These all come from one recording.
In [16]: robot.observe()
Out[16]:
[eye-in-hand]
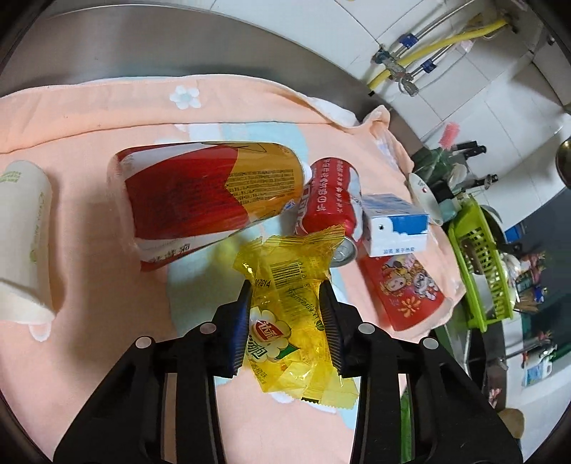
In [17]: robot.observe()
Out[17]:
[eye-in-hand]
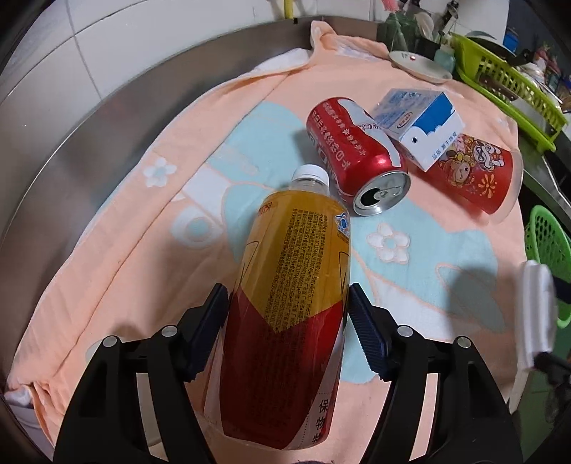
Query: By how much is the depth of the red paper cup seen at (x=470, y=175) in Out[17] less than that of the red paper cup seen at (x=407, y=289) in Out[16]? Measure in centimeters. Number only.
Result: 5.7
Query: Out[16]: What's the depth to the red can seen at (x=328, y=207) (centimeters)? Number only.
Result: 18.2
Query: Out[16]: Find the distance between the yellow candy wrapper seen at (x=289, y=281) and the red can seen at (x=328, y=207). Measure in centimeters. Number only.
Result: 8.7
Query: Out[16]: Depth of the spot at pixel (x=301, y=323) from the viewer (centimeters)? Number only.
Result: 10.8
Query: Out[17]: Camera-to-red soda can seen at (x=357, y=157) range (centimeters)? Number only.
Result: 14.8
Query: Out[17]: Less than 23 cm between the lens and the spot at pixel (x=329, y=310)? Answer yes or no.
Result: yes
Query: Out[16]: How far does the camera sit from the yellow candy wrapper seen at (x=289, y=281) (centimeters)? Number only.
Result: 11.7
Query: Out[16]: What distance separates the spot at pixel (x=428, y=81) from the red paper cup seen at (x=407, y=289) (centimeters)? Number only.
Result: 67.4
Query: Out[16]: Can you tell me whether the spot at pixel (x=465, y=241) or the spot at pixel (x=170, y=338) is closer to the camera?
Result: spot at pixel (x=170, y=338)
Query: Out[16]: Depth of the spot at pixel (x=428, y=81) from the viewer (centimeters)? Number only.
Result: 46.9
